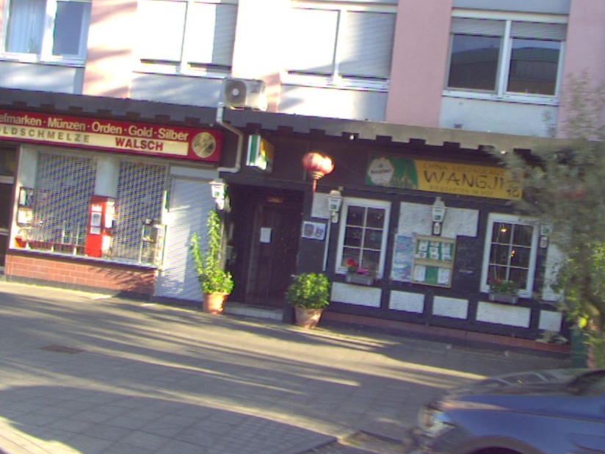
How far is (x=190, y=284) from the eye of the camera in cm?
1519

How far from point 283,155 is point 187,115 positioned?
6.89ft

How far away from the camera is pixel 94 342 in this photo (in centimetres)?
1010

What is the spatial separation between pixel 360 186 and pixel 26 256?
7.44 meters

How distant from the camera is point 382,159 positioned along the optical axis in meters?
14.3

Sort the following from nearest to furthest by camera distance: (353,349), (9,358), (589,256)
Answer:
(589,256), (9,358), (353,349)

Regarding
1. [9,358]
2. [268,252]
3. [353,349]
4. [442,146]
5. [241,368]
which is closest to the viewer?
[9,358]

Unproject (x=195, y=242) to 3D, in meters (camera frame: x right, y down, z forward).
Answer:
(-2.10, 0.29, 14.41)

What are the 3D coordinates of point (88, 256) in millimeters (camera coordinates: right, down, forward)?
(-4555, 605, 15661)

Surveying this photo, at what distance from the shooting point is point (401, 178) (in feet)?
46.4

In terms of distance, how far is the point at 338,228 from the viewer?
14372mm

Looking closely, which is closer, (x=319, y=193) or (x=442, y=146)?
(x=442, y=146)

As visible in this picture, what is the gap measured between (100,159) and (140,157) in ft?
3.34

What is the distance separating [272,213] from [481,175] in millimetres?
4550

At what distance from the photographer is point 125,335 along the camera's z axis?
11.0 meters

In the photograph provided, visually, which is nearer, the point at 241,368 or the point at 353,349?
the point at 241,368

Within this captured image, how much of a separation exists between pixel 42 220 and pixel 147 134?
3.30 metres

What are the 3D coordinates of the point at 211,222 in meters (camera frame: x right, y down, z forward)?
(-1.78, -0.07, 14.44)

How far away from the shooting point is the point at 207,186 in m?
15.2

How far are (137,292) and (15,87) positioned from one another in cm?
514

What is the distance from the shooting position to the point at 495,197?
13.7 m

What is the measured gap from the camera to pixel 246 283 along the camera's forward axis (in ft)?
51.8
